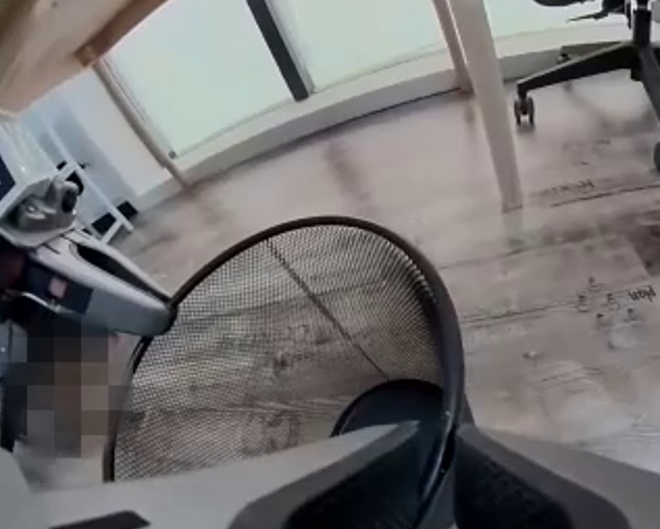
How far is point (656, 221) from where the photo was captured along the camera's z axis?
1.055 ft

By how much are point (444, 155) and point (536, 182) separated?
25.7 centimetres

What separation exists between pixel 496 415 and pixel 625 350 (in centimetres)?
18.3

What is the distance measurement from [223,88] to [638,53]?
157.4 cm

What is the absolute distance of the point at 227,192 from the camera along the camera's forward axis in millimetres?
1177

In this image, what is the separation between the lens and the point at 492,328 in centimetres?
37.7

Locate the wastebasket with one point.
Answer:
[294,336]

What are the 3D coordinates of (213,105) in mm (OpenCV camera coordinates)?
(-590, -746, 1492)

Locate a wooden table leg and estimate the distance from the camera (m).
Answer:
(461, 23), 0.335 m

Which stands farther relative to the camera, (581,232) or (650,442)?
(581,232)

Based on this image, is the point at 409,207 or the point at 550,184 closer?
the point at 550,184

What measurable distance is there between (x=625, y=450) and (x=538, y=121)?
2.485 ft

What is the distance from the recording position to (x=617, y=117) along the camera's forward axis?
51.8 cm

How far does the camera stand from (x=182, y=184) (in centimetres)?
144.4

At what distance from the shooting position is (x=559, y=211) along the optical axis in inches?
17.18

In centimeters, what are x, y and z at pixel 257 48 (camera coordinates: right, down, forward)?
(-35.9, -89.9, 126.1)

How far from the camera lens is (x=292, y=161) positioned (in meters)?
1.09

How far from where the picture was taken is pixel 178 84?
143.4cm

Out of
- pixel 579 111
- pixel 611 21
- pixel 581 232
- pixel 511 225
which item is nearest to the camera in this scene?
pixel 581 232
